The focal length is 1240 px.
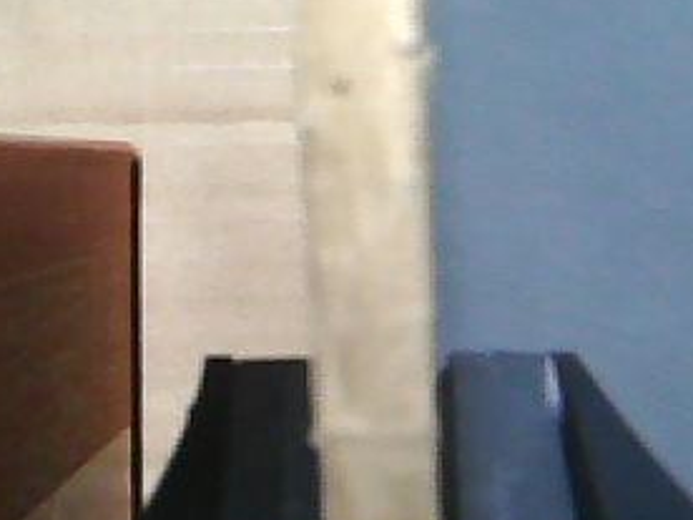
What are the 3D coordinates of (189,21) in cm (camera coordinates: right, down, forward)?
(-3.5, -5.3, 27.5)

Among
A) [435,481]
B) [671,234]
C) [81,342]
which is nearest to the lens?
[435,481]

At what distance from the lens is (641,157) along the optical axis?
545 millimetres

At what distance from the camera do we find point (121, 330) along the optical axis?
260 mm

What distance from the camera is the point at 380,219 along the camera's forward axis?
0.249 ft

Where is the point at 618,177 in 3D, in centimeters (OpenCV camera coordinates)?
(11.9, -3.6, 53.9)

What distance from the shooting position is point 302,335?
29.6 centimetres

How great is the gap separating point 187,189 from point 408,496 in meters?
0.202

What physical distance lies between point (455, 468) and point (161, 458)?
0.611ft

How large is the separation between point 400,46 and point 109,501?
0.620 ft

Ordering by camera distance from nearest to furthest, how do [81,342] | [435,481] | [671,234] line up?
[435,481]
[81,342]
[671,234]

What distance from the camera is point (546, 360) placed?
108mm

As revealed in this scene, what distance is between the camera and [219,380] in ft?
0.360

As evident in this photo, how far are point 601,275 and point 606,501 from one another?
0.444 metres

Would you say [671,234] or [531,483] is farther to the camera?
[671,234]

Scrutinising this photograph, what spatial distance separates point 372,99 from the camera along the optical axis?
75 millimetres

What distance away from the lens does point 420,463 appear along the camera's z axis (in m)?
0.079

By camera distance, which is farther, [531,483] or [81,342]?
[81,342]

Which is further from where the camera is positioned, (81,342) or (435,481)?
(81,342)

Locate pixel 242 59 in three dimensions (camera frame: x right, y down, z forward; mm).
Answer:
(-24, -45, 278)

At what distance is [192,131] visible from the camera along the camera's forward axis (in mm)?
275

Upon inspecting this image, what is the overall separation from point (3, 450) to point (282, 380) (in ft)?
0.307

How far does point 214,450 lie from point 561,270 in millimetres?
424
